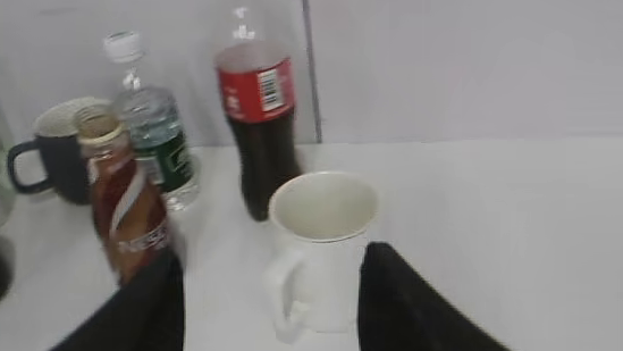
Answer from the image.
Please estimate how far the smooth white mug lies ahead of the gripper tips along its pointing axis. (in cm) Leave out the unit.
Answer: 21.0
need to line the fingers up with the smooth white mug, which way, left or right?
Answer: right
